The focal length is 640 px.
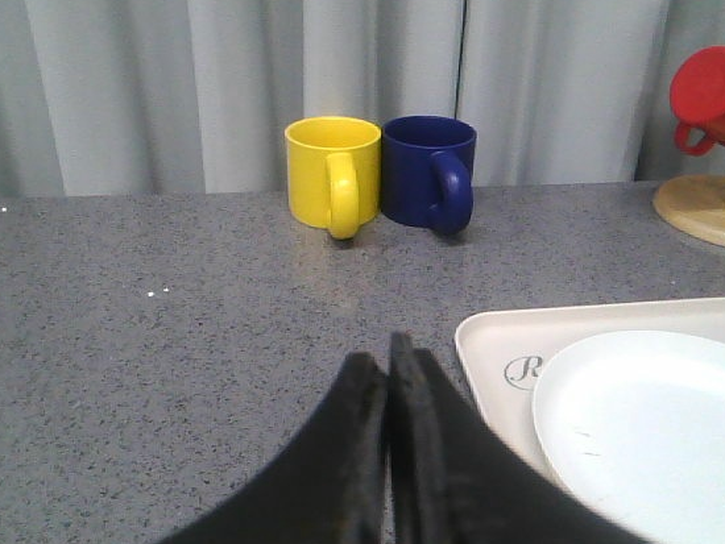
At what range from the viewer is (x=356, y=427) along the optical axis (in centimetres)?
9.0

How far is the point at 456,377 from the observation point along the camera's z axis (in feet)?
1.396

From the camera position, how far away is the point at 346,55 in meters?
0.605

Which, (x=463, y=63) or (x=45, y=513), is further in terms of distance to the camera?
(x=463, y=63)

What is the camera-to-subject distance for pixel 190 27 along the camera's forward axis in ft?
1.924

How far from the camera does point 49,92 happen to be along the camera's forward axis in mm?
599

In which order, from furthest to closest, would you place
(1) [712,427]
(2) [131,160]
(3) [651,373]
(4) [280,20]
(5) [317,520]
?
1. (2) [131,160]
2. (4) [280,20]
3. (3) [651,373]
4. (1) [712,427]
5. (5) [317,520]

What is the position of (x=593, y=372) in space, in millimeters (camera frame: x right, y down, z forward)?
(150, 65, 417)

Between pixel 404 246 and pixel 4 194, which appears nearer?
pixel 404 246

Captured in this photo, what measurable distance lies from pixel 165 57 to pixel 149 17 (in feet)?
0.122

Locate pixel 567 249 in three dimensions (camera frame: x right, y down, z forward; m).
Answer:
(0.182, -0.020, 0.569)

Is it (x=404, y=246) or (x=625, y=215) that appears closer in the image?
(x=404, y=246)

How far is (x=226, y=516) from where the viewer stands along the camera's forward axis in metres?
0.068

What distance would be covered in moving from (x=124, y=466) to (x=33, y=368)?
0.117 m

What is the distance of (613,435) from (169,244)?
15.42 inches

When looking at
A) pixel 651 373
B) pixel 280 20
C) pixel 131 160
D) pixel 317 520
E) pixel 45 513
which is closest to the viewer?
pixel 317 520

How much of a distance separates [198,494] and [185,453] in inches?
1.21

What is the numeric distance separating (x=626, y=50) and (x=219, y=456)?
52.3 cm

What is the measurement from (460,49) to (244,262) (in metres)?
0.289

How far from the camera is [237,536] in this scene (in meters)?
0.064

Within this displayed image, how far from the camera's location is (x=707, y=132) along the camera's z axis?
524 mm

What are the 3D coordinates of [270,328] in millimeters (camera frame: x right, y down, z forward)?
(-66, 41, 470)

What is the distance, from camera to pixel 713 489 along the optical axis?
34.5 centimetres
